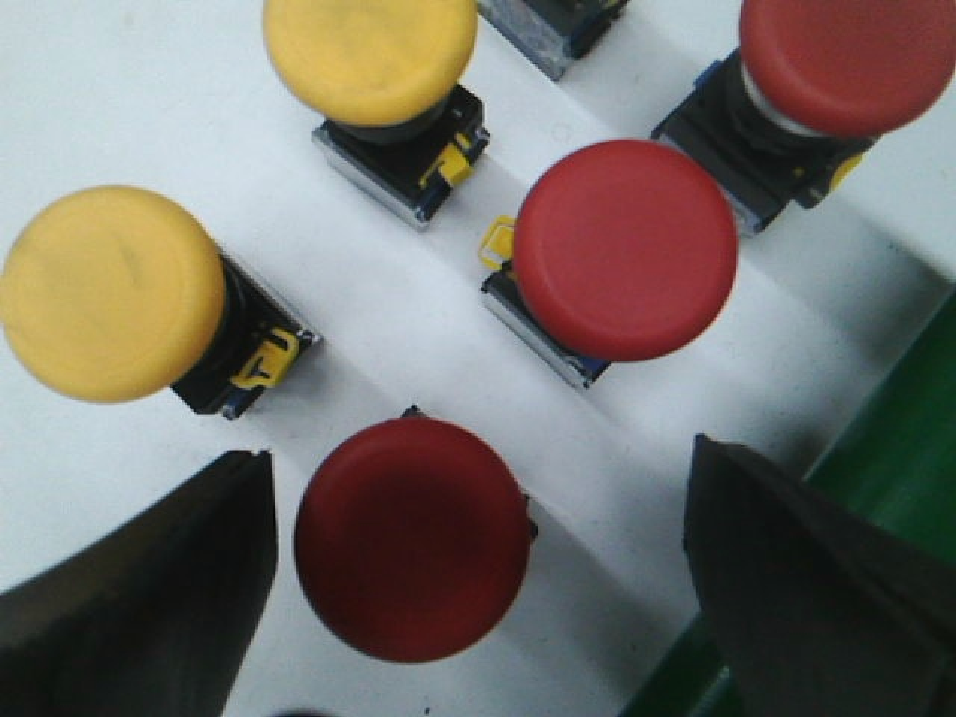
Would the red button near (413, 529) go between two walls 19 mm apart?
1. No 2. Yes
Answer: 1
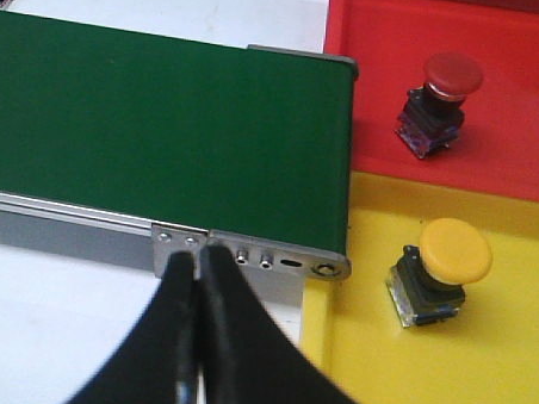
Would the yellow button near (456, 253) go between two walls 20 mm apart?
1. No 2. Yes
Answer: 1
